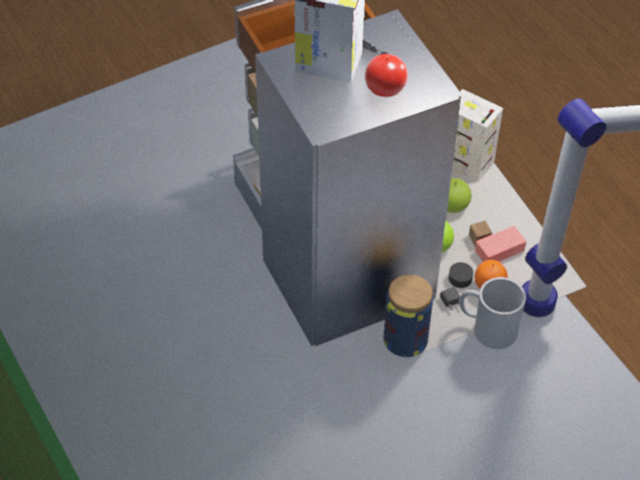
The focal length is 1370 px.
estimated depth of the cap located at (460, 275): 2.60 m
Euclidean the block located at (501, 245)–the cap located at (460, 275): 0.11 m
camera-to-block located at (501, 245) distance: 2.64 m
